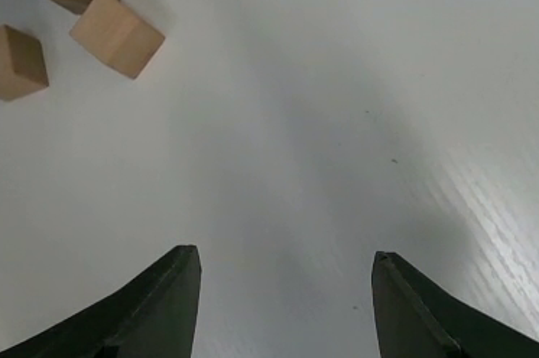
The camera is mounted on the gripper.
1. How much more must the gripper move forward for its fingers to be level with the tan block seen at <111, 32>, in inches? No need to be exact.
7in.
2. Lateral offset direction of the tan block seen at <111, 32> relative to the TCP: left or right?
Left, as far as I can tell.
